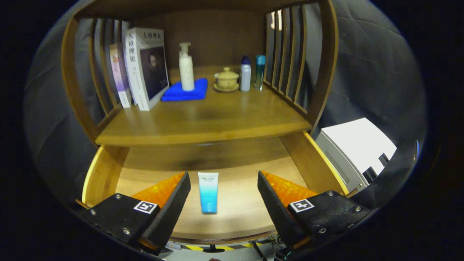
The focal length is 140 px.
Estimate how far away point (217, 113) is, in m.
0.336
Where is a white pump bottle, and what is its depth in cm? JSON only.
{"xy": [185, 67], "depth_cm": 39.4}
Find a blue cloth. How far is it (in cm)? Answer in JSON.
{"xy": [185, 90], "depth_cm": 42.3}
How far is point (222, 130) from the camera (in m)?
0.276
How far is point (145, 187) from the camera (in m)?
0.246
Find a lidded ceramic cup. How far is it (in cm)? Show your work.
Location: (226, 79)
Endpoints: (215, 79), (237, 79)
Size in pixels = 237 - 215 = 22 px
True size ≈ 7.1 cm
Distance = focal length · true size / size in pixels = 140 · 7.1 / 22 = 45.2 cm
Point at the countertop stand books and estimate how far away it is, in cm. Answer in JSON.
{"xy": [144, 68], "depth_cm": 30.3}
